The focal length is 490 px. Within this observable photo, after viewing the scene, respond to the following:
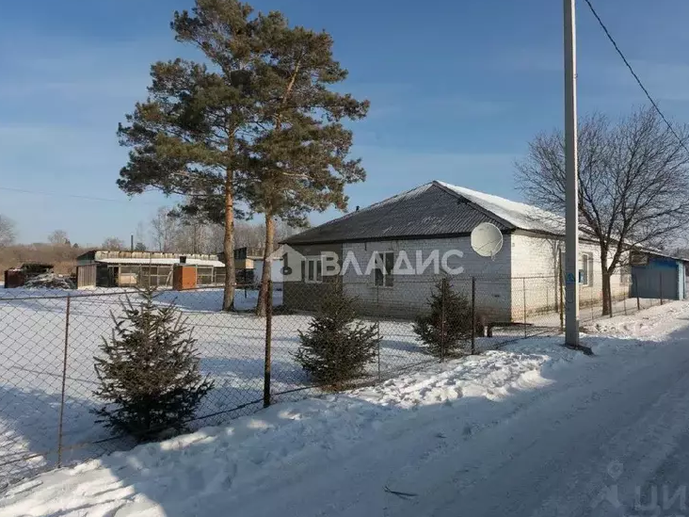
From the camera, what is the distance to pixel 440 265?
17658 millimetres

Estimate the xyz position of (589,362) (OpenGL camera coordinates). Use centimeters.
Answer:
(444, -187, -875)

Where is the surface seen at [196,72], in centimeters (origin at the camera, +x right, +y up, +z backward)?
(-537, 675, -1826)

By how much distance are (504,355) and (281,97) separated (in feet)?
43.7

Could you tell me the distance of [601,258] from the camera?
16901mm

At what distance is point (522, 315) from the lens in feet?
53.3

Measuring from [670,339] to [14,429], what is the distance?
12.8 meters

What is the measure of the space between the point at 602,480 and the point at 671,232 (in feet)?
53.9

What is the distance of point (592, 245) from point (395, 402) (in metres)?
18.8

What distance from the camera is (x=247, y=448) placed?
4519 mm

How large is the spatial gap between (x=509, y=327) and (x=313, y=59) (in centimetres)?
1163

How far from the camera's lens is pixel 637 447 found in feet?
14.7

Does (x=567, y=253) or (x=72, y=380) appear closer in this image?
(x=72, y=380)

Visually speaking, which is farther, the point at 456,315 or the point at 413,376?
the point at 456,315

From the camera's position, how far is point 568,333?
32.3 feet

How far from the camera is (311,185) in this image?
1891 centimetres

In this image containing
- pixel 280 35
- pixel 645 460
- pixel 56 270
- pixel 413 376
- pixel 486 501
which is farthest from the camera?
pixel 56 270

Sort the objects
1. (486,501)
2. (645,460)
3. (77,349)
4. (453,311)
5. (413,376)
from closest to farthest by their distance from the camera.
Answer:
1. (486,501)
2. (645,460)
3. (413,376)
4. (453,311)
5. (77,349)

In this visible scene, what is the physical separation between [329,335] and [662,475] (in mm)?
4434

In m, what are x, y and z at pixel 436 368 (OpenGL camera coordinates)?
(1.51, -1.79, -7.98)

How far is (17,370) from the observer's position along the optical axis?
9155 mm

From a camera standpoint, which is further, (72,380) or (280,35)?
(280,35)

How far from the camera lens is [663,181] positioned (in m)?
16.1
